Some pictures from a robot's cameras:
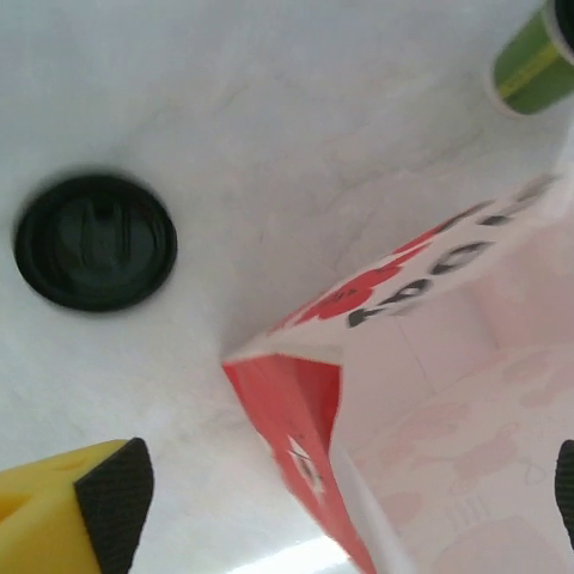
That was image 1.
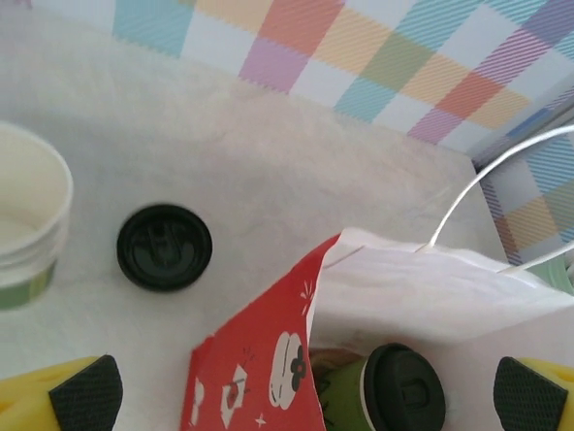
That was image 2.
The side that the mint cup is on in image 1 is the right.
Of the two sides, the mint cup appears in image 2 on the left.
